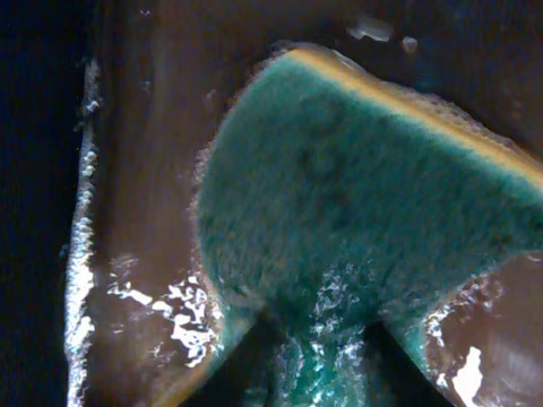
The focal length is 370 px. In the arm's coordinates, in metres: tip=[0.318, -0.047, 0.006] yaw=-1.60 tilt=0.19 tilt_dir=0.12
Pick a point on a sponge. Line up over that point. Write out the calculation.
Sponge: pixel (370, 199)
Going straight down, the gripper lands at: (316, 334)
Gap right in the picture ~ 0.012 m
Gap up in the picture ~ 0.037 m
Picture right, in the arm's axes = (cos(yaw), sin(yaw)) = (cos(-1.60), sin(-1.60)) = (-0.029, -1.000)
Picture up, in the arm's axes = (-sin(yaw), cos(yaw)) = (1.000, -0.029)
Move = gap right * picture right + gap up * picture up = 0.012 * (-0.029, -1.000) + 0.037 * (1.000, -0.029) = (0.037, -0.013) m
Target = tip + move = (0.318, -0.047) + (0.037, -0.013) = (0.355, -0.060) m
Length of the move = sqrt(0.037**2 + (-0.013)**2) = 0.039 m
Already lined up (within 0.02 m)? 0.039 >= 0.02, so no
